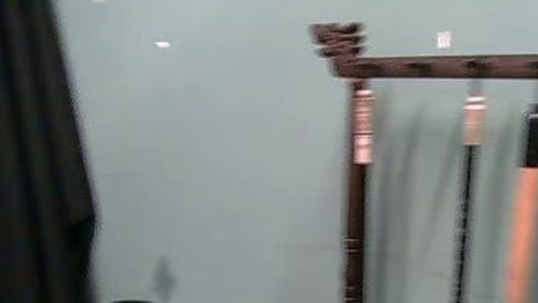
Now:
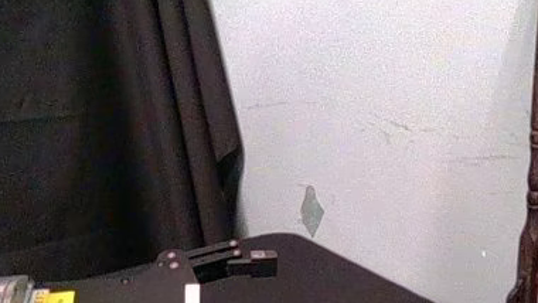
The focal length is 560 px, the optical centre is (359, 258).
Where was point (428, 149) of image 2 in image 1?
[270, 235]
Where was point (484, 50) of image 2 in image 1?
[316, 158]
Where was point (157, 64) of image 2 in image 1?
[7, 128]
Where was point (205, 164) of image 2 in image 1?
[55, 229]
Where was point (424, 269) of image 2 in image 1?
out of view
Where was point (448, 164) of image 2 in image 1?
[286, 250]
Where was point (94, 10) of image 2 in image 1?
out of view
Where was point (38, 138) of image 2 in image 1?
out of view
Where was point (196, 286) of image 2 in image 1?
out of view
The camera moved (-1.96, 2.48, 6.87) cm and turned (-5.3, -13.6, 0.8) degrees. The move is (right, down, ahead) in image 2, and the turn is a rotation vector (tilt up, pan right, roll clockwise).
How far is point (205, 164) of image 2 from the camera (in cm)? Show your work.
Same point in image 1: (55, 229)
Lens distortion: small
With the camera's turn undone = (55, 229) rotated by (5.3, 13.6, -0.8) degrees = (208, 185)
Parallax in y = 185 − 164 = 21 px
Pixels from centre = 185 − 258 = -73 px
Depth = (focal length × move down − pixels from centre × move ahead) ÷ parallax = (560 × 2.48 − (-73) × 6.87) ÷ 21 = (1388.8 − (-501.51)) ÷ 21 = 1890.31 ÷ 21 = 90.0 cm
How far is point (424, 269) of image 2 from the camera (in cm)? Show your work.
Same point in image 1: out of view, so can't triangulate
Depth by eye ≈ 59.6 cm
